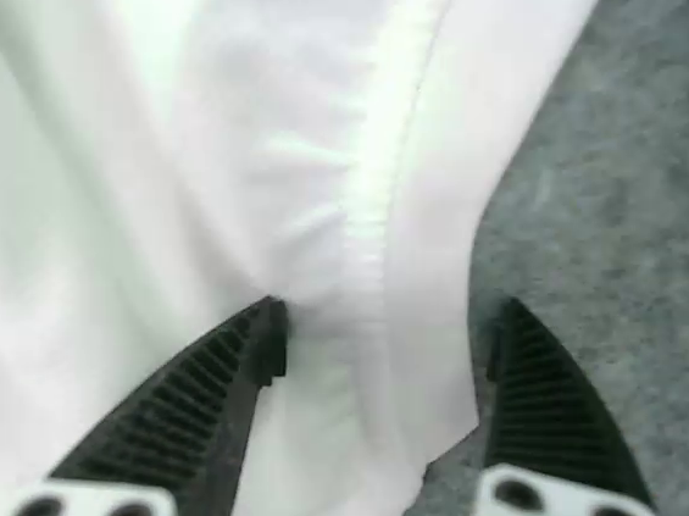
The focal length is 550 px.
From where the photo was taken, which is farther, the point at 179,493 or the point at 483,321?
the point at 483,321

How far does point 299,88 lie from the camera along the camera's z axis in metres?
0.105

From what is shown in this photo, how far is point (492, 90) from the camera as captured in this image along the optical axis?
99 mm

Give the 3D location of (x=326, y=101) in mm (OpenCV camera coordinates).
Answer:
(-4, -30, 106)

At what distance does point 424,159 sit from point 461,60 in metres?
0.019

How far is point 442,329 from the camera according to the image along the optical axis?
12.2 cm

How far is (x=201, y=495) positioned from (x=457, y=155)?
0.072 metres

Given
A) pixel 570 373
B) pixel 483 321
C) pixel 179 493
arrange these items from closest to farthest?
pixel 179 493
pixel 570 373
pixel 483 321

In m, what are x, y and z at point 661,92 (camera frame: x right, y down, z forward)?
(0.055, -0.029, 0.099)

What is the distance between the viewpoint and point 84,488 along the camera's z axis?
2.94 inches

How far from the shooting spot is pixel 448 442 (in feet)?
0.448

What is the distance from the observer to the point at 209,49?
0.104 m

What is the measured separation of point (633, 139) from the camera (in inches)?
4.05

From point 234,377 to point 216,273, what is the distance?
3.3 cm

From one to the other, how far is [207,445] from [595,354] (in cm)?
8.5

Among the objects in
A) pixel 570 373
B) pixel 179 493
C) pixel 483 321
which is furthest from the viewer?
pixel 483 321

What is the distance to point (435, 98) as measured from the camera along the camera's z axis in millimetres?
101

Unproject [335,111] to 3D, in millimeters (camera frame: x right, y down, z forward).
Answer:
(-2, -28, 107)

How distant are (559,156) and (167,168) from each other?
7.8cm

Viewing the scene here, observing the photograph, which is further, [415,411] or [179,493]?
[415,411]

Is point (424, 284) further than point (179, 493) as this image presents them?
Yes

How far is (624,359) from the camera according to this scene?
4.90 inches
